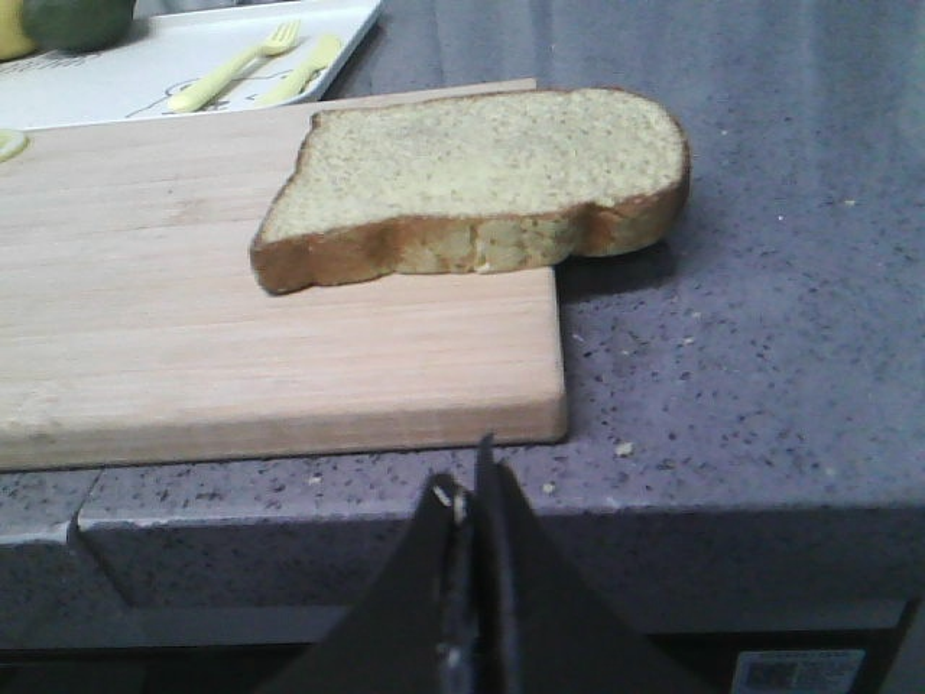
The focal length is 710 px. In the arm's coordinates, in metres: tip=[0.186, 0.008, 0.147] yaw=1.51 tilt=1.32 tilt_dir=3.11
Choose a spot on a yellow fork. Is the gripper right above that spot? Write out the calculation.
Yellow fork: pixel (197, 94)
Going straight down, the gripper lands at: (504, 663)
Error right in the picture: about -0.163 m
Error up in the picture: about 0.358 m
Picture right, in the arm's axes = (cos(yaw), sin(yaw)) = (cos(1.51), sin(1.51)) = (0.061, 0.998)
Picture up, in the arm's axes = (-sin(yaw), cos(yaw)) = (-0.998, 0.061)
Move = error right * picture right + error up * picture up = -0.163 * (0.061, 0.998) + 0.358 * (-0.998, 0.061) = (-0.367, -0.141) m
Goal = tip + move = (0.186, 0.008) + (-0.367, -0.141) = (-0.181, -0.133) m
Distance to move = sqrt((-0.367)^2 + (-0.141)^2) = 0.393 m
Lined up (within 0.02 m)? 0.393 >= 0.02, so no
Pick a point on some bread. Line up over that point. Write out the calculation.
Bread: pixel (522, 180)
Going straight down, the gripper lands at: (504, 663)
Error right in the picture: about 0.018 m
Error up in the picture: about 0.141 m
Picture right, in the arm's axes = (cos(yaw), sin(yaw)) = (cos(1.51), sin(1.51)) = (0.061, 0.998)
Picture up, in the arm's axes = (-sin(yaw), cos(yaw)) = (-0.998, 0.061)
Move = error right * picture right + error up * picture up = 0.018 * (0.061, 0.998) + 0.141 * (-0.998, 0.061) = (-0.140, 0.027) m
Goal = tip + move = (0.186, 0.008) + (-0.140, 0.027) = (0.046, 0.035) m
Distance to move = sqrt((-0.140)^2 + 0.027^2) = 0.143 m
Already lined up (within 0.02 m)? 0.143 >= 0.02, so no
